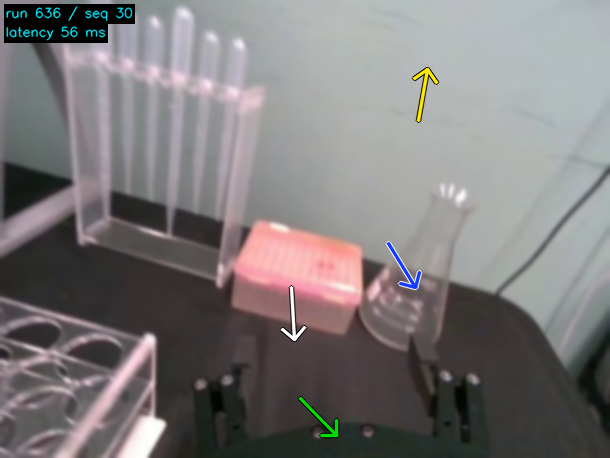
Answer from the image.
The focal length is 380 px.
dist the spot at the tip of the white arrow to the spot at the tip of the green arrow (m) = 0.240
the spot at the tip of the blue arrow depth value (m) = 0.332
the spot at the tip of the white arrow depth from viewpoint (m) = 0.336
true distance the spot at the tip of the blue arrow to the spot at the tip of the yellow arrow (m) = 0.462
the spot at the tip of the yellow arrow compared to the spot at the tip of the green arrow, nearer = spot at the tip of the green arrow
